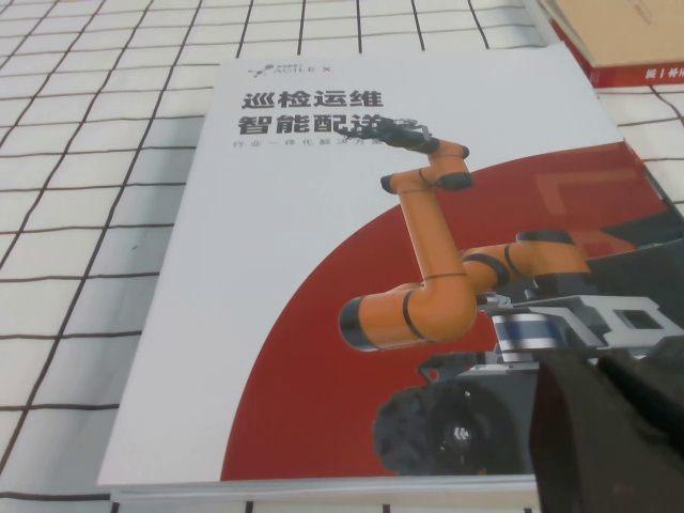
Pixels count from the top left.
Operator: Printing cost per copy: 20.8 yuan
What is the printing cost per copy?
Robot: The printing cost is 20.8 yuan per copy.
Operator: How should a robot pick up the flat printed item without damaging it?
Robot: Grip it gently by an edge.
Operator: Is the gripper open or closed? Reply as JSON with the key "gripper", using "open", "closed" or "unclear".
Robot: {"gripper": "unclear"}
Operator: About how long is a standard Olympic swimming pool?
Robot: 50 metres
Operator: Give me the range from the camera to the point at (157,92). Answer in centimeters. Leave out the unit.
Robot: 46.2
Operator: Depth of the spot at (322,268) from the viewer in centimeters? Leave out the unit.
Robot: 26.1
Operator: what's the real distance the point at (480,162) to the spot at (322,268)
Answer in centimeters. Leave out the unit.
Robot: 9.6
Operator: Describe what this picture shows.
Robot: A white and red printed cover with Chinese text and a picture of an orange robot arm lies on a white surface with a black grid, with part of a dark object at the lower right.
